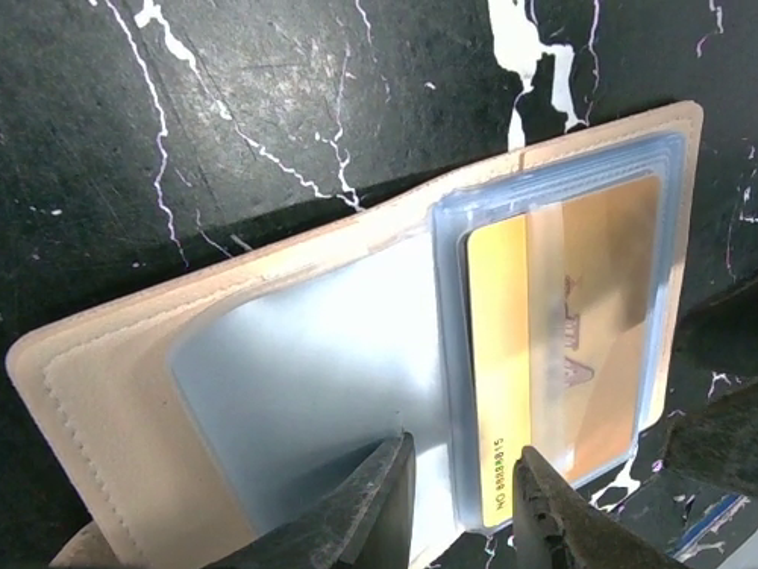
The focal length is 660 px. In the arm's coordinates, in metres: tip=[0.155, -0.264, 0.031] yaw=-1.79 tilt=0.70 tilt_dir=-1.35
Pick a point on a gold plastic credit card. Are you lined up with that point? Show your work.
Gold plastic credit card: pixel (563, 258)
Spot straight below the gripper: (431, 424)
Offset right in the image ≈ 0.037 m
Offset up in the image ≈ 0.034 m
Image right, in the arm's axes = (cos(yaw), sin(yaw)) = (cos(-1.79), sin(-1.79)) = (-0.217, -0.976)
Image up, in the arm's axes = (-sin(yaw), cos(yaw)) = (0.976, -0.217)
Move = offset right × image right + offset up × image up = 0.037 × (-0.217, -0.976) + 0.034 × (0.976, -0.217) = (0.025, -0.043) m
New position = tip + move = (0.155, -0.264) + (0.025, -0.043) = (0.180, -0.307) m
Length of the move = √(0.025² + (-0.043)²) = 0.050 m
Lined up (within 0.02 m)? 0.050 ≥ 0.02, so no
